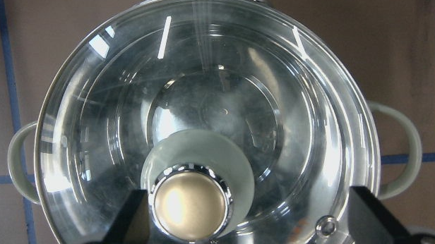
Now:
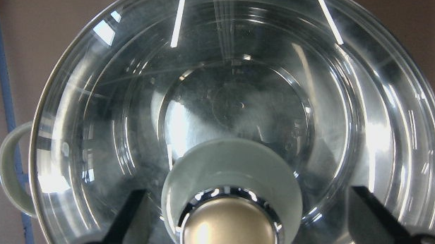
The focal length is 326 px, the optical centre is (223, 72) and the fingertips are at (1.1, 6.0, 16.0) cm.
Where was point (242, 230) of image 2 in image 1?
[200, 198]
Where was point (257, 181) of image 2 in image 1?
[216, 162]
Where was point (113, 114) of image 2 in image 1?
[107, 119]
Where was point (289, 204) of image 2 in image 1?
[242, 183]
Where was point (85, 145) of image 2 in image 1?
[82, 147]
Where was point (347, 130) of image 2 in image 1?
[311, 133]
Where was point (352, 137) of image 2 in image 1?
[315, 139]
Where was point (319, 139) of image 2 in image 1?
[287, 140]
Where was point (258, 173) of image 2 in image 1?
[218, 157]
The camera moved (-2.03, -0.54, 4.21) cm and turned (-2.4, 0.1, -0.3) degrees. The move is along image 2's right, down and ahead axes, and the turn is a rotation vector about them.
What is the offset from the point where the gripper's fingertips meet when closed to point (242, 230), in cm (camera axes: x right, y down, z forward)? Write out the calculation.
Match in image 1: (200, 198)
Lens distortion: small
With the camera's turn undone = (200, 198) rotated by (2.4, -0.1, 0.3) degrees = (199, 182)
Disparity in y = 182 − 230 = -48 px
Pixels from centre = 182 − 72 = 110 px
Depth = (focal length × move down − pixels from centre × move ahead) / disparity = (326 × (-0.54) − 110 × 4.21) / (-48) = (-176.04 − 463.1) / (-48) = -639.14 / (-48) = 13.3 cm
Right of the camera = (x − centre x) × depth / focal length = (242 − 223) × 13.3 / 326 = 0.8 cm
Down from the camera = (y − centre y) × depth / focal length = (230 − 72) × 13.3 / 326 = 6.4 cm
Offset = (right, down, depth) − fingertips = (0.8, 6.4, 13.3) − (1.1, 6.0, 16.0) = (-0.3, 0.4, -2.7) cm
Would closing now pinch that exact spot? maybe
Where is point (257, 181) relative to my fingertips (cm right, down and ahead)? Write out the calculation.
Match in image 1: (216, 162)
Lens distortion: small
With the camera's turn undone = (216, 162) rotated by (2.4, -0.1, 0.3) degrees = (215, 147)
Disparity in x = 215 − 257 = -42 px
Pixels from centre = 215 − 223 = -8 px
Depth = (focal length × move right − pixels from centre × move ahead) / disparity = (326 × (-2.03) − (-8) × 4.21) / (-42) = (-661.78 − (-33.68)) / (-42) = -628.1 / (-42) = 15.0 cm
Right of the camera = (x − centre x) × depth / focal length = (257 − 223) × 15.0 / 326 = 1.6 cm
Down from the camera = (y − centre y) × depth / focal length = (181 − 72) × 15.0 / 326 = 5.0 cm
Offset = (right, down, depth) − fingertips = (1.6, 5.0, 15.0) − (1.1, 6.0, 16.0) = (0.5, -1.0, -1.0) cm
Would closing now pinch that exact spot? maybe
